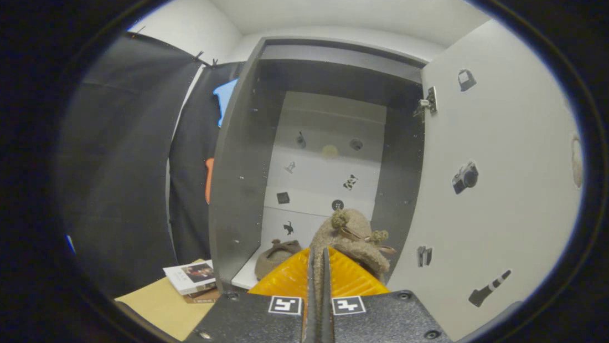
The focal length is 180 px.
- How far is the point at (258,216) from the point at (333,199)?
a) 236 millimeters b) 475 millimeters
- a
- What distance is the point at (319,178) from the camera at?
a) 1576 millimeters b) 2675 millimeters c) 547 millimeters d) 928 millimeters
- c
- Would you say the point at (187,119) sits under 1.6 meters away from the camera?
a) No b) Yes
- b
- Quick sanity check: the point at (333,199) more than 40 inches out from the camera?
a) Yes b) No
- b
